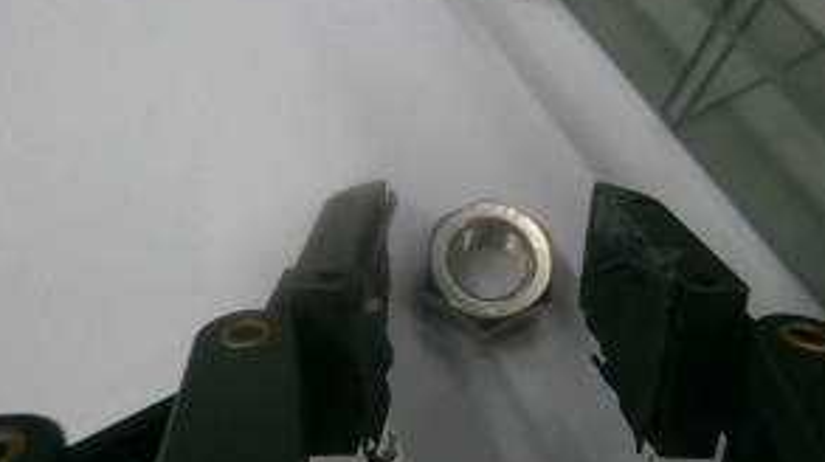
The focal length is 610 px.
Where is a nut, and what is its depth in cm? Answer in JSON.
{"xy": [488, 269], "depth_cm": 11.3}
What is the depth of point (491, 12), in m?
0.139
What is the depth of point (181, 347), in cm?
10.8
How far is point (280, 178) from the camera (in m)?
0.121
